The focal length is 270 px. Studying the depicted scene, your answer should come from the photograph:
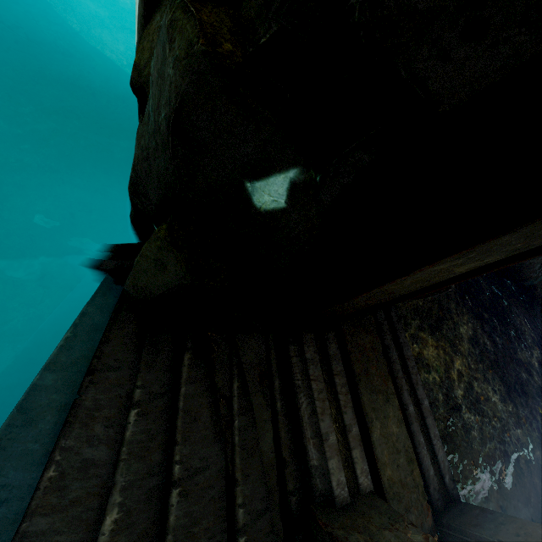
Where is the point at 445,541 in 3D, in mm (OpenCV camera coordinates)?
(1785, 2775, 2779)

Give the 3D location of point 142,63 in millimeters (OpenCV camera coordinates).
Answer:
(-1672, -2698, 3531)

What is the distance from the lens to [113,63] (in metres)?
6.31

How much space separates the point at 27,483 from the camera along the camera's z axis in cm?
287

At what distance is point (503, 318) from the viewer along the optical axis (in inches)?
229

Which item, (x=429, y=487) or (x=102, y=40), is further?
(x=102, y=40)

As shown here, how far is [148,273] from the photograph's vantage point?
257 cm

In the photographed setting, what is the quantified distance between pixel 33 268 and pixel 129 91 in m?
4.62

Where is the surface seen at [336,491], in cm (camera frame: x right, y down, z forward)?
(62, 208, 255)

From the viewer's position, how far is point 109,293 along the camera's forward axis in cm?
391

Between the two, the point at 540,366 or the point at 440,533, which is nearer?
the point at 440,533

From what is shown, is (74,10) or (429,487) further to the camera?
(74,10)

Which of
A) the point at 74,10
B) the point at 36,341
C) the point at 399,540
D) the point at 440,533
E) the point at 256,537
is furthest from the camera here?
the point at 74,10

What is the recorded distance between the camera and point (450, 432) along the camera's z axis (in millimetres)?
3631

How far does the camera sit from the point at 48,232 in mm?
4367

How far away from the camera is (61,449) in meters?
2.90

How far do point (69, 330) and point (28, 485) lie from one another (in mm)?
1635

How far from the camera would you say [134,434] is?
3.01 metres

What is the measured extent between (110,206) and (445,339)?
246 inches

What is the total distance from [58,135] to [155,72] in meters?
4.14

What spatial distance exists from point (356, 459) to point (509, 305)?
594 centimetres

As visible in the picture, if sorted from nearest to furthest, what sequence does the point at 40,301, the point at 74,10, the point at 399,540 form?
the point at 399,540
the point at 40,301
the point at 74,10

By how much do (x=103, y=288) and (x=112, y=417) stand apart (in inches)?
68.1
